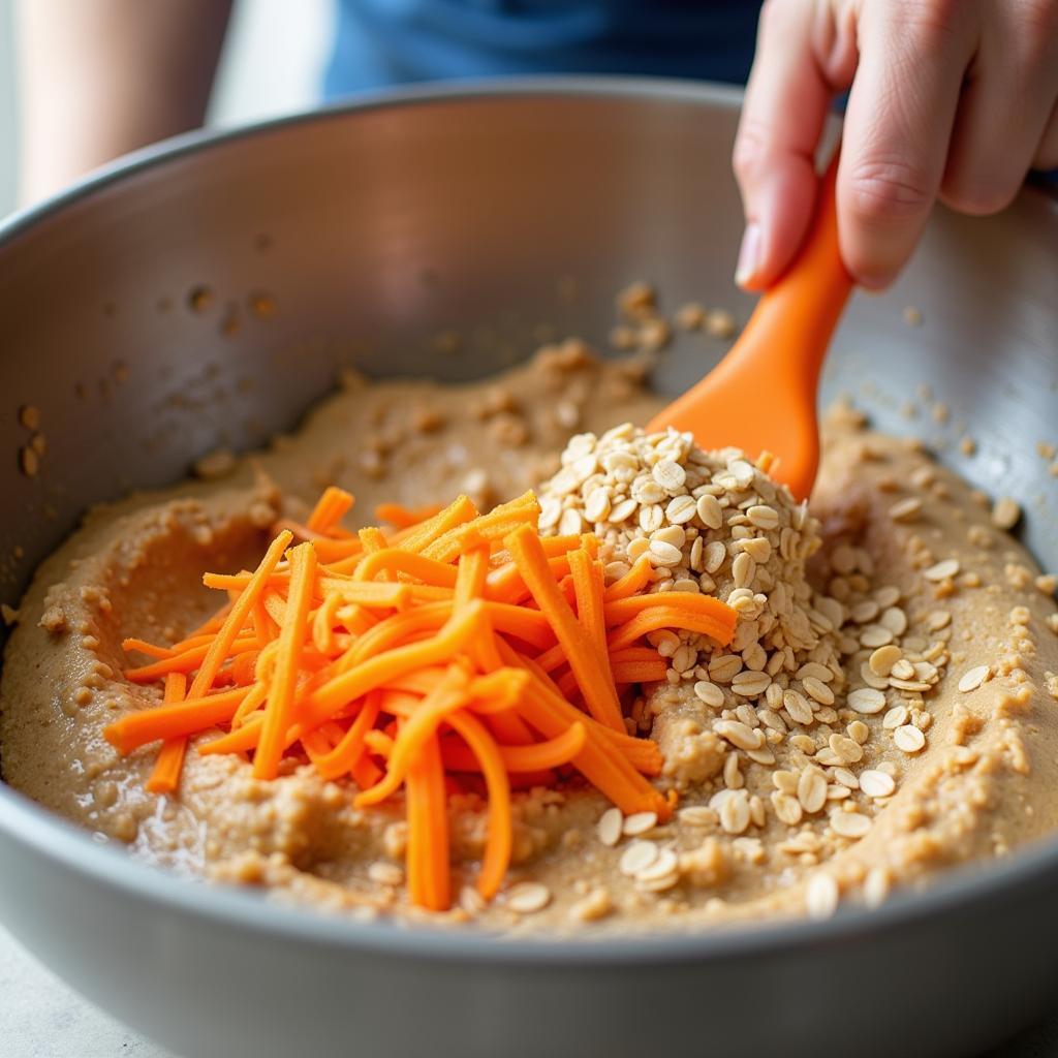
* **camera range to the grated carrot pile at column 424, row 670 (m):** 0.34
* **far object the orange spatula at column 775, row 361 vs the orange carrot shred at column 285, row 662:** orange spatula
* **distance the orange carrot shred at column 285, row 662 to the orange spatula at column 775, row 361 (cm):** 15
